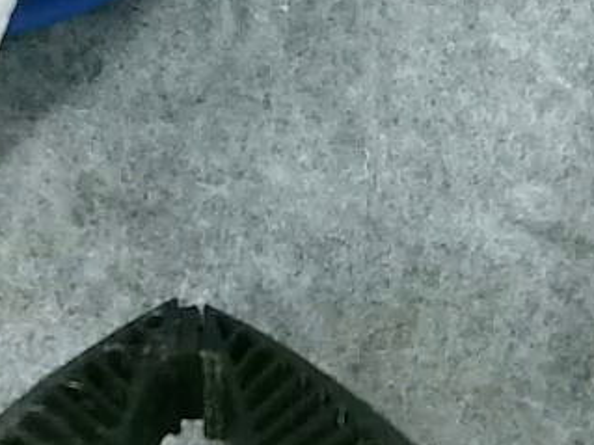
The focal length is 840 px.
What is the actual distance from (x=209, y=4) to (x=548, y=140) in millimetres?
61

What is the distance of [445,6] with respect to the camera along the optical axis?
0.472 ft

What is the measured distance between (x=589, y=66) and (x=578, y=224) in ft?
0.088

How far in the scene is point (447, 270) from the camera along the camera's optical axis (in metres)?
0.141

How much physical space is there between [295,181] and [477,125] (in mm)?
32

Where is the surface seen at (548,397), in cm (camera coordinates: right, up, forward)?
(4.1, -2.9, 14.2)

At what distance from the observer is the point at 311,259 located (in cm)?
13.9

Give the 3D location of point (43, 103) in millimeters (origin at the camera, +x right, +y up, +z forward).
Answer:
(-42, 20, 138)

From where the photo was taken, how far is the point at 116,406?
0.333 feet

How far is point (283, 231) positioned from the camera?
5.49 inches

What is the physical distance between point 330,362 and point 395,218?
2.6 centimetres

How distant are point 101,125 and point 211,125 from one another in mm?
18

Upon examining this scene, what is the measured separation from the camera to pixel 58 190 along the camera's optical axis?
137mm

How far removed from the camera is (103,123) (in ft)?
0.454

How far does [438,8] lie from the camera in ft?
0.472

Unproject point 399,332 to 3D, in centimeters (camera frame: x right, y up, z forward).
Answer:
(1.7, -1.8, 14.0)

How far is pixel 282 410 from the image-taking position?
10.5 centimetres

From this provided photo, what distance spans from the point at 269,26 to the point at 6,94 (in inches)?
1.77
